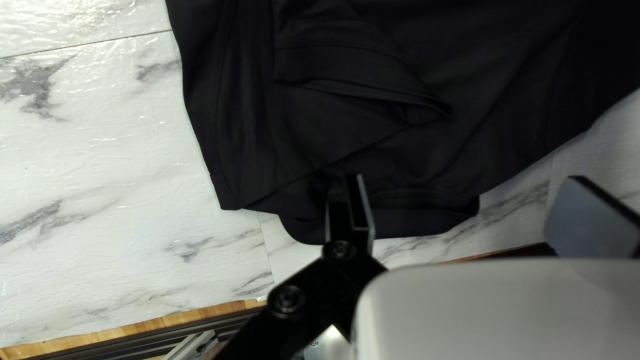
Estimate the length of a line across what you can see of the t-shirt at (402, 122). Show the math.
Actual size: about 36.8 cm
Edges: (191, 122), (593, 122)
Size in the image = 593 - 191 = 402 px
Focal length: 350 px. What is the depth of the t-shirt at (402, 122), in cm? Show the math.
Depth = focal length * actual size / size in the image = 350 * 36.8 / 402 = 32.0 cm
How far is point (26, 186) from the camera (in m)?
0.305
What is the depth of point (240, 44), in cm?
27.2
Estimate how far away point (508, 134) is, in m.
0.328
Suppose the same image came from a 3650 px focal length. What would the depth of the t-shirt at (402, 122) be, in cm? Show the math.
Depth = focal length * actual size / size in the image = 3650 * 36.8 / 402 = 334.1 cm
